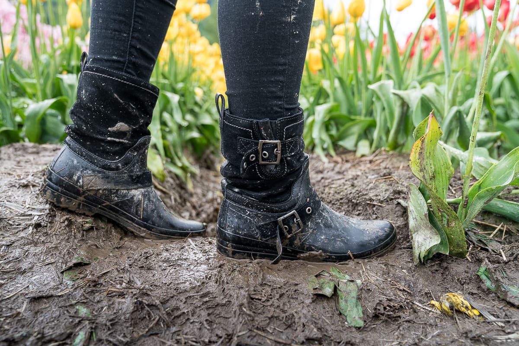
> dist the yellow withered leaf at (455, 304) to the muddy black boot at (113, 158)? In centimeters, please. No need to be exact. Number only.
55
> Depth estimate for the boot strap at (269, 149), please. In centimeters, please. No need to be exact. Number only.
64
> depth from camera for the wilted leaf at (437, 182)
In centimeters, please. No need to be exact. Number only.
68
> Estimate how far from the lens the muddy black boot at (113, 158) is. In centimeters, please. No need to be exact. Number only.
76
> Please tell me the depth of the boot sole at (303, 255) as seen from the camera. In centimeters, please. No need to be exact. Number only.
71
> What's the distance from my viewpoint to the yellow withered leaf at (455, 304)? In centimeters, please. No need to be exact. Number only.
60
